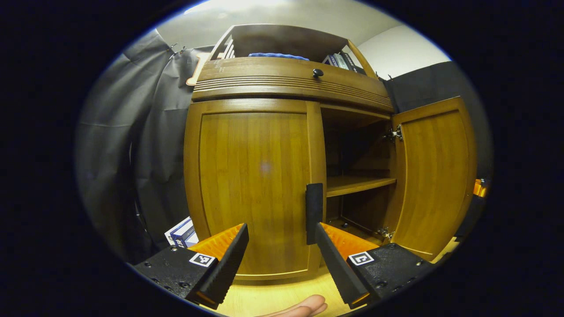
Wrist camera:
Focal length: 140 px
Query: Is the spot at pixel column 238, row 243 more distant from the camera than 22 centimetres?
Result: no
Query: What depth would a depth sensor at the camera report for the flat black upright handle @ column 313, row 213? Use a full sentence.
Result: In this image, the depth of the flat black upright handle @ column 313, row 213 is roughly 22.4 centimetres.
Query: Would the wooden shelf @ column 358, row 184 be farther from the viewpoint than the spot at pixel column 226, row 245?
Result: yes
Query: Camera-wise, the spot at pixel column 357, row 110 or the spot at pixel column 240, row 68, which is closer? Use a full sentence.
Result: Looking at the spot at pixel column 357, row 110 and the spot at pixel column 240, row 68, what sits nearer the lens is the spot at pixel column 240, row 68.
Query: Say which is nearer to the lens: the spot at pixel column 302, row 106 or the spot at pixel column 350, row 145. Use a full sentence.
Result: The spot at pixel column 302, row 106 and the spot at pixel column 350, row 145 differ in depth, and the closer of them is the spot at pixel column 302, row 106.
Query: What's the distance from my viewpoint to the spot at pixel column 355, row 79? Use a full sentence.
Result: The spot at pixel column 355, row 79 appears at a camera distance of 30.6 centimetres.
